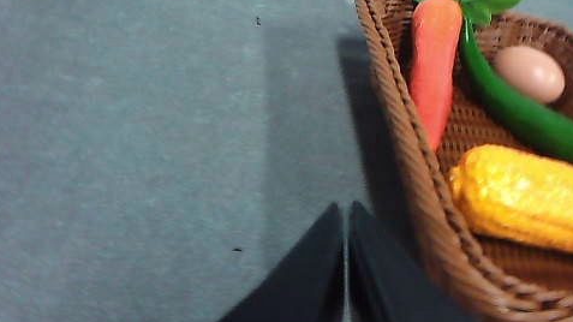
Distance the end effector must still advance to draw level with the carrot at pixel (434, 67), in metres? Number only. 0.244
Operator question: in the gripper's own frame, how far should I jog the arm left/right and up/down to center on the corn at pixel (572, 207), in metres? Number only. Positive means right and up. (0.113, -0.084)
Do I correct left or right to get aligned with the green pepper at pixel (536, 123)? right
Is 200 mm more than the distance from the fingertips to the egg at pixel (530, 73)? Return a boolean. False
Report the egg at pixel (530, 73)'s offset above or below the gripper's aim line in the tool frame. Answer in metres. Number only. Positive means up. -0.067
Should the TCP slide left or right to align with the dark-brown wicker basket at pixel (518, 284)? right
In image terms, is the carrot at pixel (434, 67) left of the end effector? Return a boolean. False
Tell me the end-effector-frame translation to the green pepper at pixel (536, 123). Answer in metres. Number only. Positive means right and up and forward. (0.129, -0.084, 0.237)
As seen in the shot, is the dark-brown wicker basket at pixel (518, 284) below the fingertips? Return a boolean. True
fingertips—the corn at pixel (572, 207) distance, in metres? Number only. 0.194
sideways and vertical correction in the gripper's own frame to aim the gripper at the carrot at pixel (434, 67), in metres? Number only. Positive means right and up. (0.058, -0.046)
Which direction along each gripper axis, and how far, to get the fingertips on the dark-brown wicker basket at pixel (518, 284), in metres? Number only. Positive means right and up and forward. (0.062, -0.068, 0.059)
